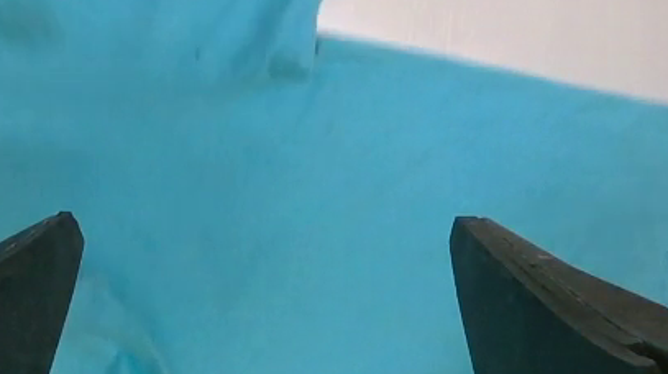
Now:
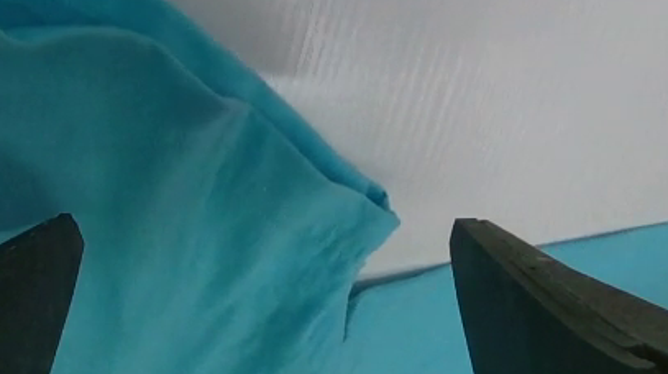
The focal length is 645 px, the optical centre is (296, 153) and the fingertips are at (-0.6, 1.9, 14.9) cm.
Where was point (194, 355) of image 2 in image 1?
[210, 34]
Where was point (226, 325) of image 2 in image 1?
[232, 9]
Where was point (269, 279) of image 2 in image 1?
out of view
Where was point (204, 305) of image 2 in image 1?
out of view
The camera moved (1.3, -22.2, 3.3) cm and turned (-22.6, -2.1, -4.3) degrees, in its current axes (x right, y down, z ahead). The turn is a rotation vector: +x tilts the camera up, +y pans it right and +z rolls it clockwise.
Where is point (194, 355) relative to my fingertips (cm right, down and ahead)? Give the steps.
Same point in image 1: (210, 34)
Lens distortion: small
Without the rotation = (210, 34) rotated by (22.6, 2.1, 4.3) degrees = (243, -272)
Parallax in y = -272 − 355 = -627 px
Pixels from centre = -272 − 153 = -425 px
Depth = (focal length × move down − pixels from centre × move ahead) ÷ parallax = (645 × (-22.2) − (-425) × 3.3) ÷ (-627) = (-14319 − (-1402.5)) ÷ (-627) = -12916.5 ÷ (-627) = 20.6 cm
Right of the camera = (x − centre x) × depth ÷ focal length = (194 − 296) × 20.6 ÷ 645 = -3.3 cm
Down from the camera = (y − centre y) × depth ÷ focal length = (355 − 153) × 20.6 ÷ 645 = 6.5 cm
From the fingertips = (right, down, depth) − fingertips = (-3.3, 6.5, 20.6) − (-0.6, 1.9, 14.9) = (-2.7, 4.6, 5.7) cm
Between the fingers? no
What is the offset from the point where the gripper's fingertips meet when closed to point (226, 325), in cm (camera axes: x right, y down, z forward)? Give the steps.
Same point in image 1: (232, 9)
Lens distortion: small
Without the rotation = (232, 9) rotated by (22.6, 2.1, 4.3) degrees = (270, -305)
Parallax in y = -305 − 325 = -630 px
Pixels from centre = -305 − 153 = -458 px
Depth = (focal length × move down − pixels from centre × move ahead) ÷ parallax = (645 × (-22.2) − (-458) × 3.3) ÷ (-630) = (-14319 − (-1511.4)) ÷ (-630) = -12807.6 ÷ (-630) = 20.3 cm
Right of the camera = (x − centre x) × depth ÷ focal length = (226 − 296) × 20.3 ÷ 645 = -2.2 cm
Down from the camera = (y − centre y) × depth ÷ focal length = (325 − 153) × 20.3 ÷ 645 = 5.4 cm
From the fingertips = (right, down, depth) − fingertips = (-2.2, 5.4, 20.3) − (-0.6, 1.9, 14.9) = (-1.6, 3.5, 5.4) cm
Between the fingers? no
